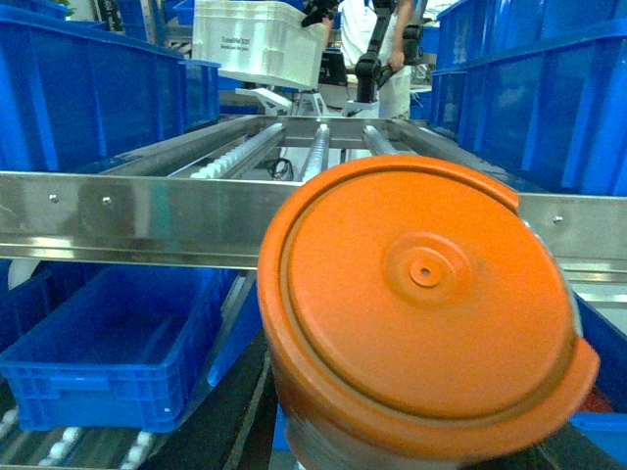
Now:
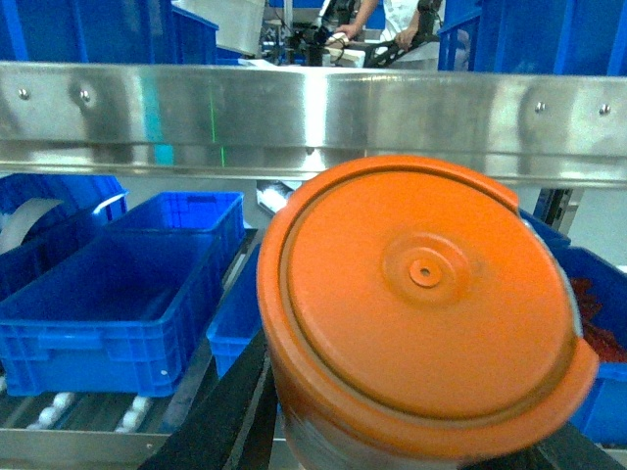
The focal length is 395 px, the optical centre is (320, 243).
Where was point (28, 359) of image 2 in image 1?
[41, 398]
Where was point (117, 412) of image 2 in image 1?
[122, 447]
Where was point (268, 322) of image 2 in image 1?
on the gripper
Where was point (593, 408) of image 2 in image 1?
hidden
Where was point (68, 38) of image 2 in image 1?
[89, 131]
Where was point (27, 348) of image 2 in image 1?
[40, 388]
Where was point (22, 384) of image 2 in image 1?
[33, 419]
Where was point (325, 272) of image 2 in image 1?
moved
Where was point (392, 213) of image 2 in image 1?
moved
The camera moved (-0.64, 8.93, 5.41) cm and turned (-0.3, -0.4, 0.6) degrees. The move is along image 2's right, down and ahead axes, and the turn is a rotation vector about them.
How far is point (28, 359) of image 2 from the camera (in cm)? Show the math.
In image 1: (41, 398)
Lens distortion: small
Corrected for the turn = (41, 398) rotated by (0.3, 0.4, -0.6) degrees = (47, 398)
Parallax in y = 398 - 359 = 39 px
Pixels from centre = 398 - 243 = 155 px
Depth = (focal length * move down - pixels from centre * move ahead) / parallax = (395 * 8.93 - 155 * 5.41) / 39 = (3527.35 - 838.55) / 39 = 2688.8 / 39 = 68.9 cm
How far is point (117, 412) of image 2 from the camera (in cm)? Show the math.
In image 1: (122, 447)
Lens distortion: small
Corrected for the turn = (122, 447) rotated by (0.3, 0.4, -0.6) degrees = (128, 446)
Parallax in y = 446 - 412 = 34 px
Pixels from centre = 446 - 243 = 203 px
Depth = (focal length * move down - pixels from centre * move ahead) / parallax = (395 * 8.93 - 203 * 5.41) / 34 = (3527.35 - 1098.23) / 34 = 2429.12 / 34 = 71.4 cm
